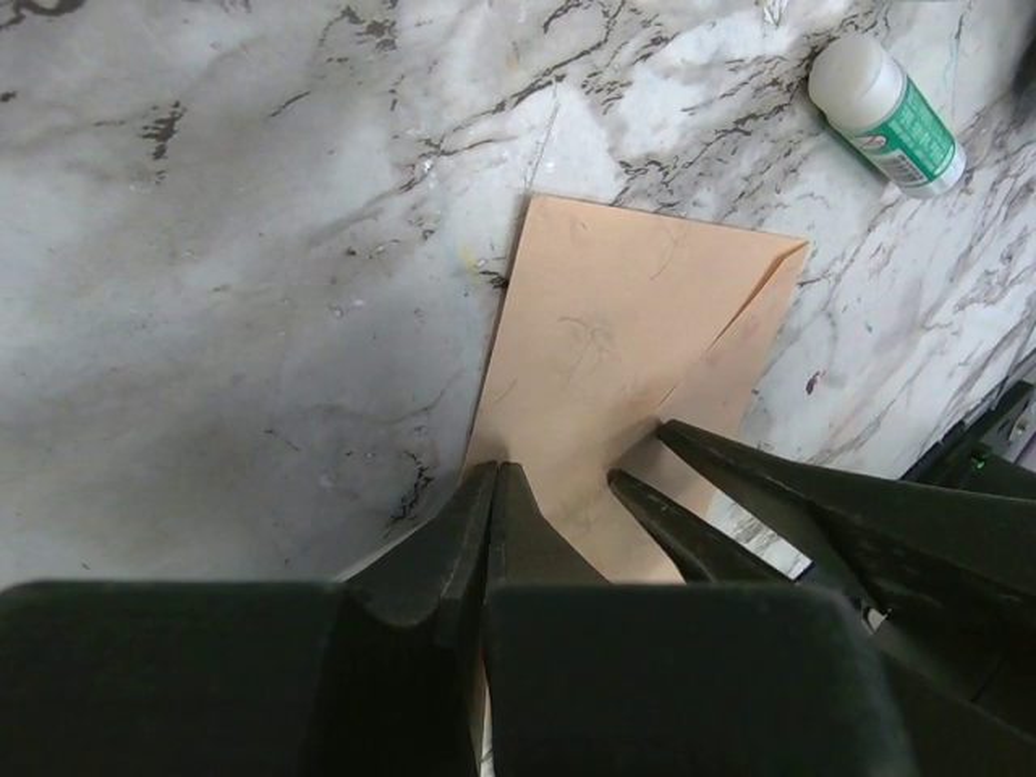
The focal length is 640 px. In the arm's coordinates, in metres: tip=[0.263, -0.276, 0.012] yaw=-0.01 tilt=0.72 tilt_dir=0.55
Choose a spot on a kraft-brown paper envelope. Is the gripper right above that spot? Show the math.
Kraft-brown paper envelope: pixel (641, 316)
Going straight down, the gripper lands at: (485, 468)
Offset right in the picture ≈ 0.048 m
Offset up in the picture ≈ 0.027 m
Picture right, in the arm's axes = (cos(yaw), sin(yaw)) = (cos(-0.01), sin(-0.01)) = (1.000, -0.010)
Picture up, in the arm's axes = (-sin(yaw), cos(yaw)) = (0.010, 1.000)
Move = offset right · picture right + offset up · picture up = 0.048 · (1.000, -0.010) + 0.027 · (0.010, 1.000) = (0.048, 0.027) m
Target = tip + move = (0.263, -0.276) + (0.048, 0.027) = (0.311, -0.249) m
Length of the move = √(0.048² + 0.027²) = 0.055 m
Lined up (within 0.02 m)? 0.055 ≥ 0.02, so no
